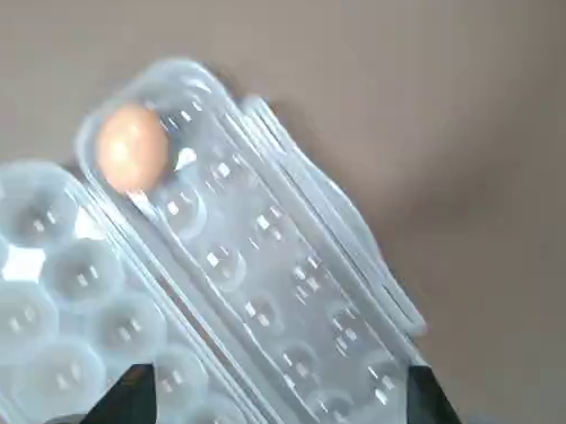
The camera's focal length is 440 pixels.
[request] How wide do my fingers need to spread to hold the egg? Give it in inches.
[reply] Just about 1.8 in.
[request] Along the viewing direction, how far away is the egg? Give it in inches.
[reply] Roughly 10.8 in.
